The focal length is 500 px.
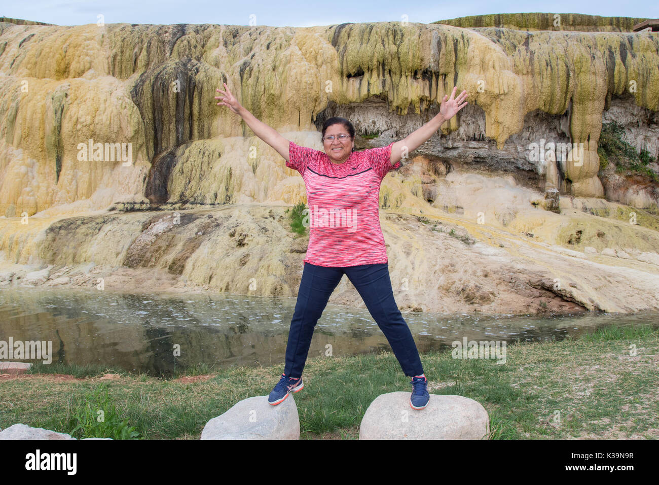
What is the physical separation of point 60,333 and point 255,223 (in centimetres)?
755

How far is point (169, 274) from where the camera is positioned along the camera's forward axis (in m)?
15.1

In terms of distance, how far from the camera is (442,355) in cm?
700

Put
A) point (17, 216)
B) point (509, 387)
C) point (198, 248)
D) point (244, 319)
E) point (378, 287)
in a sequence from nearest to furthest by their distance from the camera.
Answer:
point (378, 287), point (509, 387), point (244, 319), point (198, 248), point (17, 216)

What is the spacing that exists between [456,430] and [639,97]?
2279 cm

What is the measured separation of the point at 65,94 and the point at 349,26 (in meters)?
11.9

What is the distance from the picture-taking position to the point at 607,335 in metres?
7.34

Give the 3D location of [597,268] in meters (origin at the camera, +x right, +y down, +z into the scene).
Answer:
(7.31, 0.71, 13.54)

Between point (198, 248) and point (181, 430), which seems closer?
point (181, 430)

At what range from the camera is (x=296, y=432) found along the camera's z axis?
325 centimetres

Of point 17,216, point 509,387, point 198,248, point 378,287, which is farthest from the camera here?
point 17,216

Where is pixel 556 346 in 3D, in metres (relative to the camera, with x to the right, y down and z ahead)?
(3.13, 1.43, 6.83)

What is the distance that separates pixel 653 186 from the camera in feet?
70.0

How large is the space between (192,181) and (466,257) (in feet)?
37.0

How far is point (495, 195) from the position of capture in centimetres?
1983

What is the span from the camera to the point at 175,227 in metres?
16.2

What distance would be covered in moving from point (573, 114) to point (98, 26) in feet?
67.7

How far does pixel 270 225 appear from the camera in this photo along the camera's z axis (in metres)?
16.1

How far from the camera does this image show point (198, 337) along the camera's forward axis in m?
9.47

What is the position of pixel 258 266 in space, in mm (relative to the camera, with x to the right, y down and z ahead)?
(-2076, 702, 14469)

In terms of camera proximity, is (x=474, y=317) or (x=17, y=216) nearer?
(x=474, y=317)

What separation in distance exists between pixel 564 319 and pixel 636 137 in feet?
48.9

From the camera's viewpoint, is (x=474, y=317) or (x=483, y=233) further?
(x=483, y=233)
